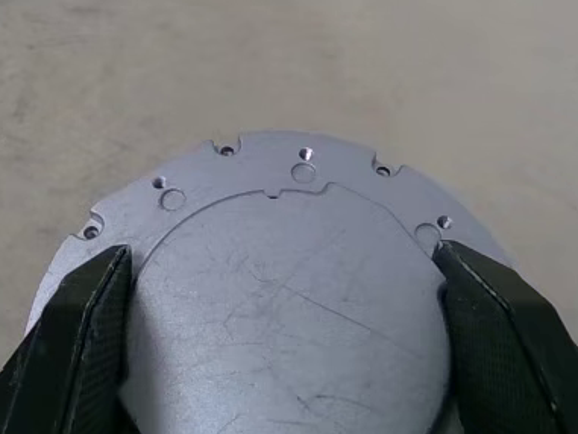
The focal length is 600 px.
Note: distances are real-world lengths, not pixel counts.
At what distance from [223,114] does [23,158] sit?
48mm

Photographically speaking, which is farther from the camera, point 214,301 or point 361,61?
point 361,61

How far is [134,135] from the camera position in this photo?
13.9 centimetres

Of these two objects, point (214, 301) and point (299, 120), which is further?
point (299, 120)

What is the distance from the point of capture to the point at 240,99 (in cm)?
14.8

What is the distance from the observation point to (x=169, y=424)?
87 millimetres

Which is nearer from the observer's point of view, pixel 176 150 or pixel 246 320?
pixel 246 320

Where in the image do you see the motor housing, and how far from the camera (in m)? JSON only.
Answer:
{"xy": [285, 343], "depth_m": 0.094}

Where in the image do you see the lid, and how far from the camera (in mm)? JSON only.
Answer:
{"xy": [276, 313], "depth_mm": 97}

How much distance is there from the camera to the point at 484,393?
8.7 centimetres

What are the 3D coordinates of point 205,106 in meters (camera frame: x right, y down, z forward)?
(-0.021, -0.027, 0.145)

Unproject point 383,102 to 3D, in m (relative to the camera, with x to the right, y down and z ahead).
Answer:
(0.024, -0.029, 0.154)

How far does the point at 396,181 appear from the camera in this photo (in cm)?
11.5

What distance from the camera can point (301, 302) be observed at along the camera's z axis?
0.322ft

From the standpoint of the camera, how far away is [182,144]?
139 millimetres

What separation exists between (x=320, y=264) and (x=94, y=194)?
0.057m

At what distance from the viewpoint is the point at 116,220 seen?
106mm

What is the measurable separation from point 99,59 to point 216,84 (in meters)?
0.031
